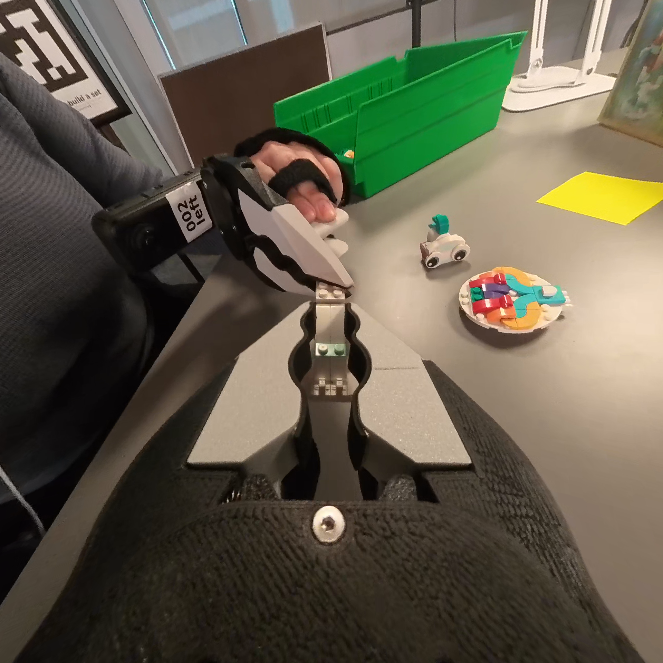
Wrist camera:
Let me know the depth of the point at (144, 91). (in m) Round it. 2.41 m
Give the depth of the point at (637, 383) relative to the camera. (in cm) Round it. 15 cm
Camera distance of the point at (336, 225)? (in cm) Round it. 19 cm
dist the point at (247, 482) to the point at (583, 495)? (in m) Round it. 0.16 m
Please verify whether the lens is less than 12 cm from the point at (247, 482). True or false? True
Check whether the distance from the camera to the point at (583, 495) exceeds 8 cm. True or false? True
